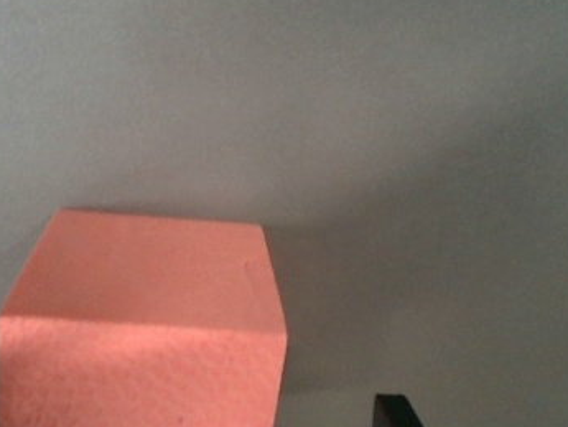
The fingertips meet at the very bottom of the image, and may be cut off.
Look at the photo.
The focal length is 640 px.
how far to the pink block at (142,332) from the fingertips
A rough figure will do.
Approximately 2 in

